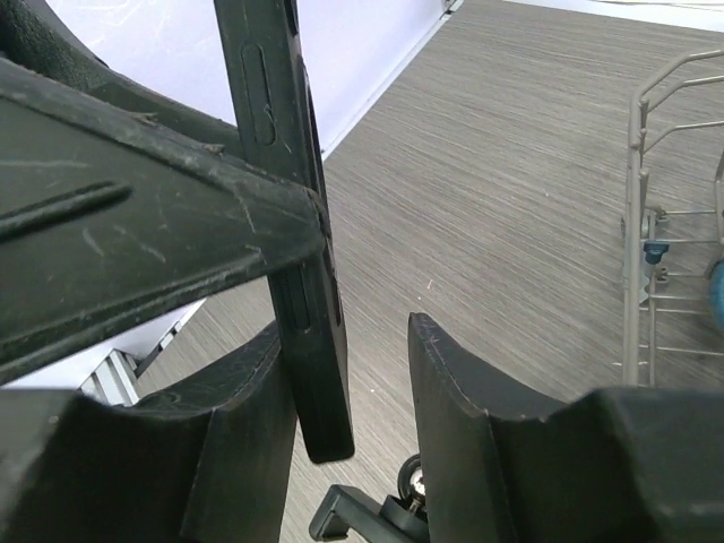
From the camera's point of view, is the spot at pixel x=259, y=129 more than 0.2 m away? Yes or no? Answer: No.
